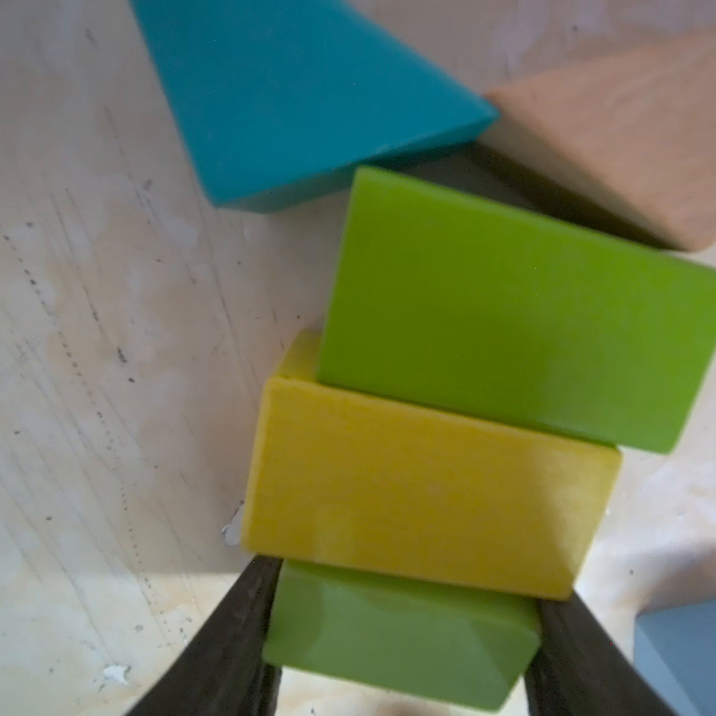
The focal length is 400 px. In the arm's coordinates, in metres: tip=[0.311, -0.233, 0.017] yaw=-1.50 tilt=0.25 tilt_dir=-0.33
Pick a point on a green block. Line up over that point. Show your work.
Green block: at (398, 633)
Going straight down, the gripper lands at: (393, 569)
Error right in the image ≈ -0.001 m
Error up in the image ≈ 0.008 m, ignoring height (the point only appears below the landing spot because of the viewpoint)
Image right, in the arm's axes = (cos(yaw), sin(yaw)) = (cos(-1.50), sin(-1.50)) = (0.071, -0.997)
Image up, in the arm's axes = (-sin(yaw), cos(yaw)) = (0.997, 0.071)
Move = error right · image right + error up · image up = -0.001 · (0.071, -0.997) + 0.008 · (0.997, 0.071) = (0.008, 0.002) m
New position = tip + move = (0.311, -0.233) + (0.008, 0.002) = (0.319, -0.231) m
Length of the move = √(0.008² + 0.002²) = 0.008 m
Lined up before moving (within 0.02 m)? 0.008 < 0.02, so yes
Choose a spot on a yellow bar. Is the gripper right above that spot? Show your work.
Yellow bar: at (428, 488)
Going straight down, the gripper lands at: (393, 569)
Error right in the image ≈ 0.004 m
Error up in the image ≈ 0.036 m
Image right, in the arm's axes = (cos(yaw), sin(yaw)) = (cos(-1.50), sin(-1.50)) = (0.071, -0.997)
Image up, in the arm's axes = (-sin(yaw), cos(yaw)) = (0.997, 0.071)
Move = error right · image right + error up · image up = 0.004 · (0.071, -0.997) + 0.036 · (0.997, 0.071) = (0.036, -0.001) m
New position = tip + move = (0.311, -0.233) + (0.036, -0.001) = (0.347, -0.234) m
Length of the move = √(0.036² + (-0.001)²) = 0.036 m
Lined up (within 0.02 m)? 0.036 ≥ 0.02, so no
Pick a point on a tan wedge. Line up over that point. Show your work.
Tan wedge: at (683, 125)
Going straight down, the gripper lands at: (393, 569)
Error right in the image ≈ 0.039 m
Error up in the image ≈ 0.085 m
Image right, in the arm's axes = (cos(yaw), sin(yaw)) = (cos(-1.50), sin(-1.50)) = (0.071, -0.997)
Image up, in the arm's axes = (-sin(yaw), cos(yaw)) = (0.997, 0.071)
Move = error right · image right + error up · image up = 0.039 · (0.071, -0.997) + 0.085 · (0.997, 0.071) = (0.088, -0.033) m
New position = tip + move = (0.311, -0.233) + (0.088, -0.033) = (0.399, -0.266) m
Length of the move = √(0.088² + (-0.033)²) = 0.094 m
Lined up before moving (within 0.02 m)? 0.094 ≥ 0.02, so no
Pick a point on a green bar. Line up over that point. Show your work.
Green bar: at (518, 317)
Going straight down, the gripper lands at: (393, 569)
Error right in the image ≈ 0.016 m
Error up in the image ≈ 0.061 m
Image right, in the arm's axes = (cos(yaw), sin(yaw)) = (cos(-1.50), sin(-1.50)) = (0.071, -0.997)
Image up, in the arm's axes = (-sin(yaw), cos(yaw)) = (0.997, 0.071)
Move = error right · image right + error up · image up = 0.016 · (0.071, -0.997) + 0.061 · (0.997, 0.071) = (0.062, -0.012) m
New position = tip + move = (0.311, -0.233) + (0.062, -0.012) = (0.373, -0.245) m
Length of the move = √(0.062² + (-0.012)²) = 0.063 m
Lined up before moving (within 0.02 m)? 0.063 ≥ 0.02, so no
